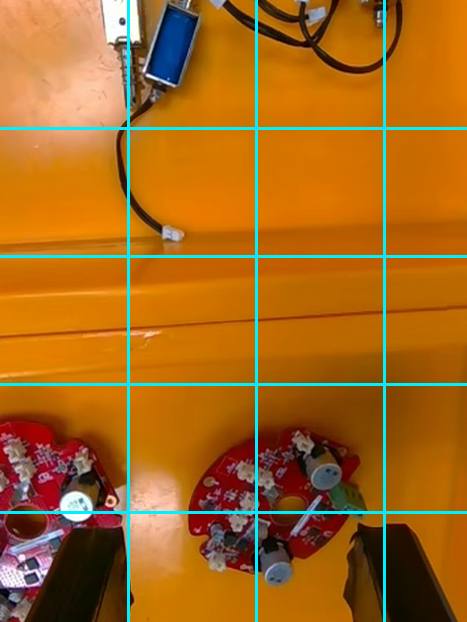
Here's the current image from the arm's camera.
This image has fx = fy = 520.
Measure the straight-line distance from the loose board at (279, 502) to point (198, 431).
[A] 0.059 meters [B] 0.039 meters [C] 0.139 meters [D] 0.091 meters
[A]
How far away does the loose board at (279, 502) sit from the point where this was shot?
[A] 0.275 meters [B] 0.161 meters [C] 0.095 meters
[A]
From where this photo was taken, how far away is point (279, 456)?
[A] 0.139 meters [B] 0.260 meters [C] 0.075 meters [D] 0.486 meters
[B]
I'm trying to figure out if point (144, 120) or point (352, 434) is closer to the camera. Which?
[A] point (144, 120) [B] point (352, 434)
[A]
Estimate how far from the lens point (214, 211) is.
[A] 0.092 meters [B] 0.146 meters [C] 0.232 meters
[C]
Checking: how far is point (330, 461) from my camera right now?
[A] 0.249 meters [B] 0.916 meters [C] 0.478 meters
[A]
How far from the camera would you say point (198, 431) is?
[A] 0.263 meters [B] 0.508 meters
[A]
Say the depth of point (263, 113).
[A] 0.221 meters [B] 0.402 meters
[A]
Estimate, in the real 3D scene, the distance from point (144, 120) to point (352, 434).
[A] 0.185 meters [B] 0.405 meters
[A]
